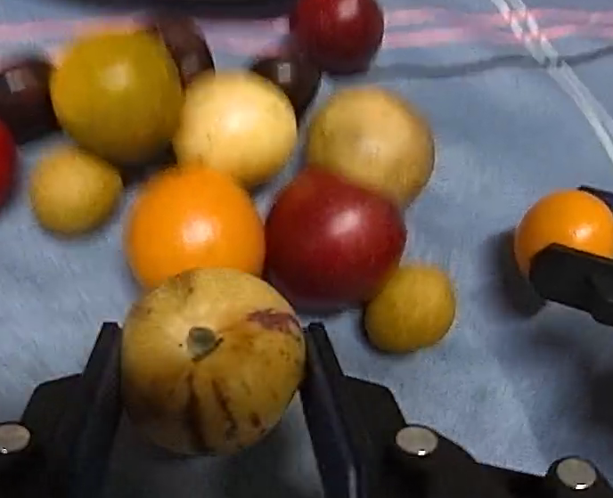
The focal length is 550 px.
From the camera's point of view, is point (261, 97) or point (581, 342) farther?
point (581, 342)

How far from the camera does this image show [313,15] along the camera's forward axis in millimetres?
201

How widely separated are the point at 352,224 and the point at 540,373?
95mm

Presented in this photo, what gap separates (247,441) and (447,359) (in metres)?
0.088

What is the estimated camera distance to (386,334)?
0.158 metres

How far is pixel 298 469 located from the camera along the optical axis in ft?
0.462

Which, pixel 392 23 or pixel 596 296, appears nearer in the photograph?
pixel 596 296

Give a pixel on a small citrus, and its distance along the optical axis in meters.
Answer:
[567, 223], 0.160 meters

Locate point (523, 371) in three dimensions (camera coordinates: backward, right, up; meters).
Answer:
(-0.177, 0.076, -0.043)

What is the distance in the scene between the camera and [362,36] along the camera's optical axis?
0.667ft

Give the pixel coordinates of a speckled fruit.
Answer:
[210, 358]

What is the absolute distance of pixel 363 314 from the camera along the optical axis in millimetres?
165

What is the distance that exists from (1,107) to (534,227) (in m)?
0.173

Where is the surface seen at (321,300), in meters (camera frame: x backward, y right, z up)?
(-0.151, 0.004, -0.014)

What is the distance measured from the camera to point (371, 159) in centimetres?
17.1

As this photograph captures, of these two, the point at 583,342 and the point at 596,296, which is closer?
the point at 596,296

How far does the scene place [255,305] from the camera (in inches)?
4.29

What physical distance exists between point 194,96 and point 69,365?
0.085 meters

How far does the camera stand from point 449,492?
71mm
